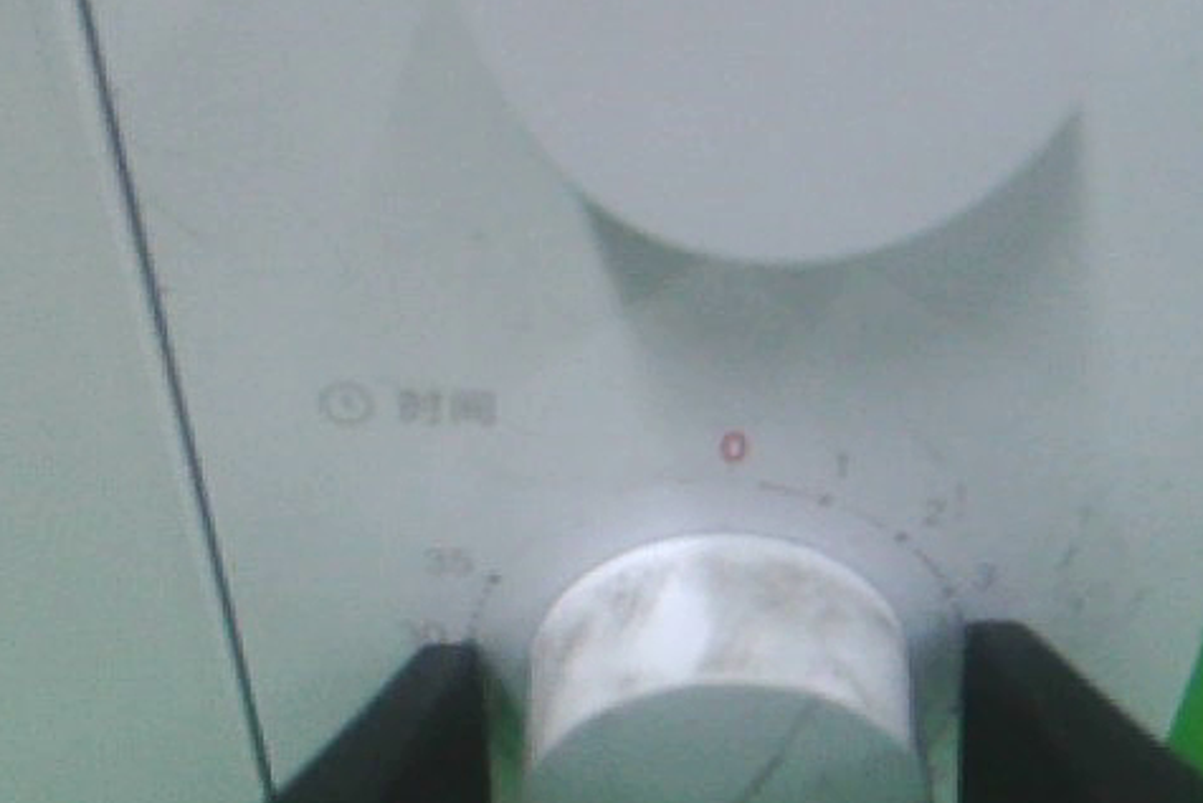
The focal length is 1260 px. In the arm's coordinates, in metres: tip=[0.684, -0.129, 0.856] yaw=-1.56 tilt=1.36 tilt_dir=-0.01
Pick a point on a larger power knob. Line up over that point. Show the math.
Larger power knob: pixel (781, 31)
Spot straight below the gripper: (707, 716)
Offset right in the picture: about -0.006 m (measured parallel to the ground, though from here the point appears right of the landing spot)
Offset up in the picture: about -0.014 m (measured parallel to the ground, though from here the point appears above the landing spot)
Picture right, in the arm's axes = (cos(yaw), sin(yaw)) = (cos(-1.56), sin(-1.56)) = (0.011, -1.000)
Picture up, in the arm's axes = (-sin(yaw), cos(yaw)) = (1.000, 0.011)
Move = offset right * picture right + offset up * picture up = -0.006 * (0.011, -1.000) + (-0.014) * (1.000, 0.011) = (-0.014, 0.006) m
Target = tip + move = (0.684, -0.129) + (-0.014, 0.006) = (0.670, -0.123) m
Length of the move = sqrt((-0.014)^2 + 0.006^2) = 0.015 m
Lined up before the move (within 0.02 m)? 0.015 < 0.02, so yes
